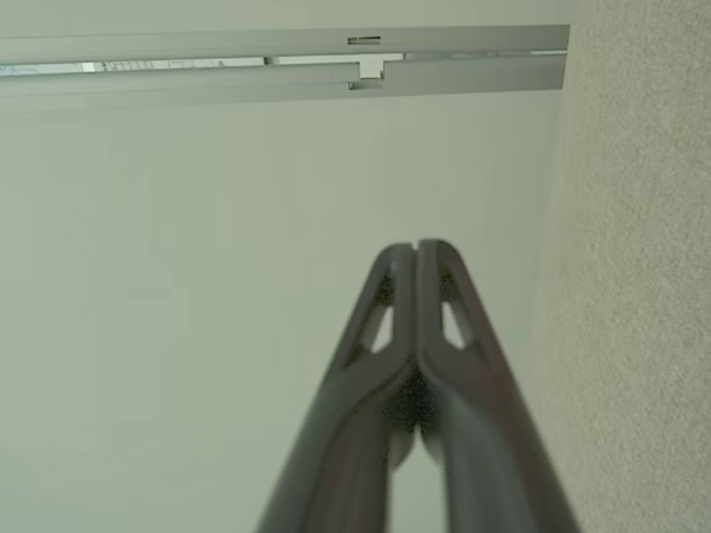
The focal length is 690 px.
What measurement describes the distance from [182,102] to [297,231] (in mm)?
201

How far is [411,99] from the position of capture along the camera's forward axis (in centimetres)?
72.7

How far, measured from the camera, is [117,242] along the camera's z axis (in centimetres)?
80.7

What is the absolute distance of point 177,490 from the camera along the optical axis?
1.080 m

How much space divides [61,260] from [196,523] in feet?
1.739

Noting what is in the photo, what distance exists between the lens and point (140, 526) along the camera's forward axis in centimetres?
113.2

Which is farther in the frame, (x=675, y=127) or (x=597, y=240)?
(x=597, y=240)

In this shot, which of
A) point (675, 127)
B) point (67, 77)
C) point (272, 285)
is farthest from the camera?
point (272, 285)

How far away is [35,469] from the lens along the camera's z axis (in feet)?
3.393

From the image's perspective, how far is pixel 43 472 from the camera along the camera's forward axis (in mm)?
1039

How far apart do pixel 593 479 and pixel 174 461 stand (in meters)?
0.785

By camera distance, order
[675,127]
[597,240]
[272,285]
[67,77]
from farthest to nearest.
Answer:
[272,285] → [67,77] → [597,240] → [675,127]

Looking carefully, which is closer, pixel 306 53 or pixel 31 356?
pixel 306 53

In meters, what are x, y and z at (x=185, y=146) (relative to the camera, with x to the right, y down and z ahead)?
(-0.181, -0.129, 0.741)

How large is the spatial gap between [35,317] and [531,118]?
636 millimetres

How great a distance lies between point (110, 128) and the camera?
0.723 meters

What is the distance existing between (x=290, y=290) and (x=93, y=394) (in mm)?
311

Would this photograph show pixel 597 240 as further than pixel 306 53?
No

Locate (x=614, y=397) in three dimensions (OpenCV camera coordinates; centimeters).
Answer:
(12.6, 6.4, 33.3)

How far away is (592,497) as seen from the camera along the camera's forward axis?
387 millimetres

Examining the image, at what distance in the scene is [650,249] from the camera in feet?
0.921

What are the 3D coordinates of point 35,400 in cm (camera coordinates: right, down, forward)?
(-42.2, 17.7, 94.9)

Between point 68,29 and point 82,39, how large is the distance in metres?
0.020
